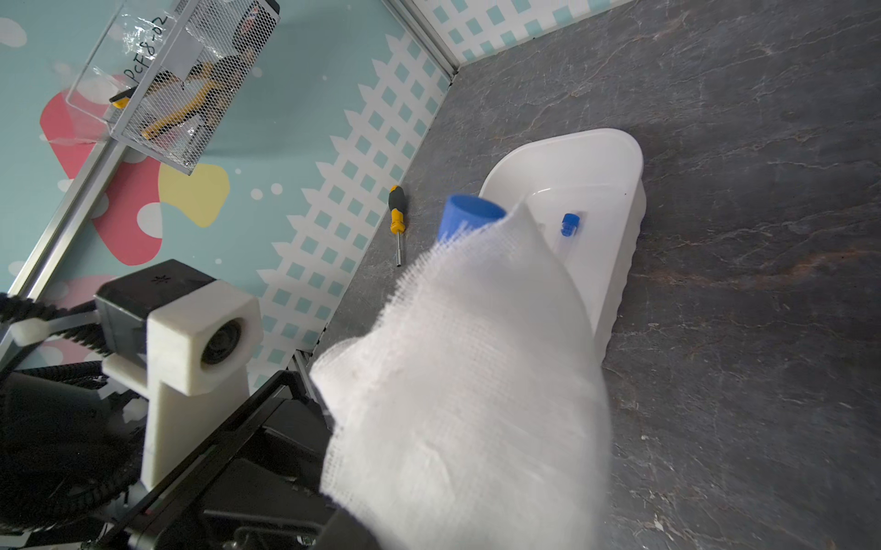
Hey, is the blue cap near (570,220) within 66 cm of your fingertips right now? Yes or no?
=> yes
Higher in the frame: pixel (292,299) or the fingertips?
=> pixel (292,299)
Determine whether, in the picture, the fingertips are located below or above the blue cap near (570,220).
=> below
